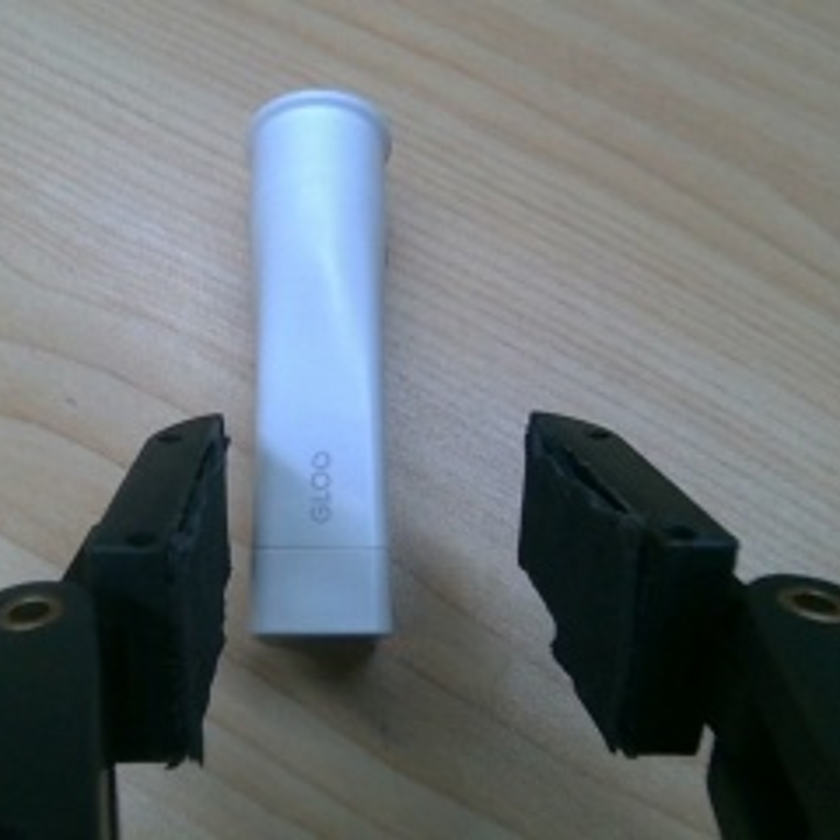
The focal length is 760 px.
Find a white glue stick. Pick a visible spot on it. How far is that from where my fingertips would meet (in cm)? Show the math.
Where the fingertips would meet: pixel (374, 464), depth ≈ 11.2 cm
White glue stick: pixel (323, 383), depth ≈ 11.4 cm
Ahead = object depth − fingertip depth = 11.4 − 11.2 = 0.2 cm
Right of the fingertips ≈ -0.7 cm
Down from the fingertips ≈ -1.2 cm
Distance = √(ahead² + right² + down²) = √(0.2² + (-0.7)² + (-1.2)²) = 1.4 cm
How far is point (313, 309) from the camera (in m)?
0.12
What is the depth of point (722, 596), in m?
0.07
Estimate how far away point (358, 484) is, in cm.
10.9
